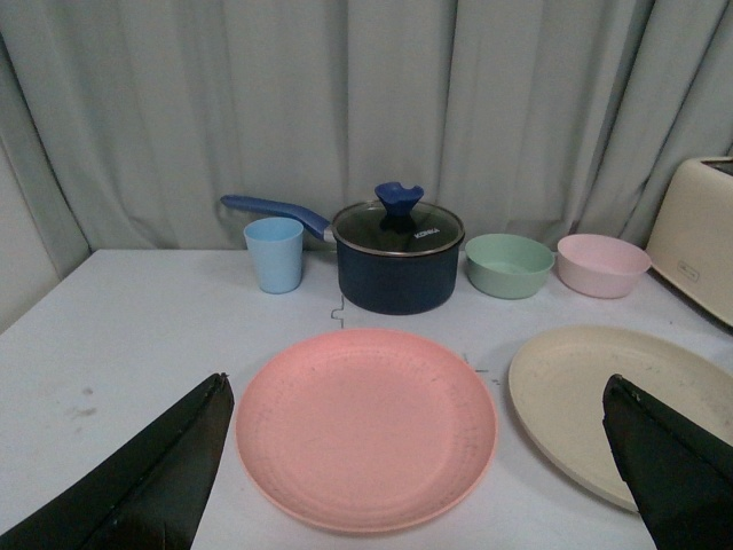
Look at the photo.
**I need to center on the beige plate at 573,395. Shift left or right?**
right

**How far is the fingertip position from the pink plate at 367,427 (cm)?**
33.4 cm

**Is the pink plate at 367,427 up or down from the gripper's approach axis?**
down

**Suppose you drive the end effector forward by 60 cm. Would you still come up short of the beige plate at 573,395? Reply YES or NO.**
NO

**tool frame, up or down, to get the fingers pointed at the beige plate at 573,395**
down

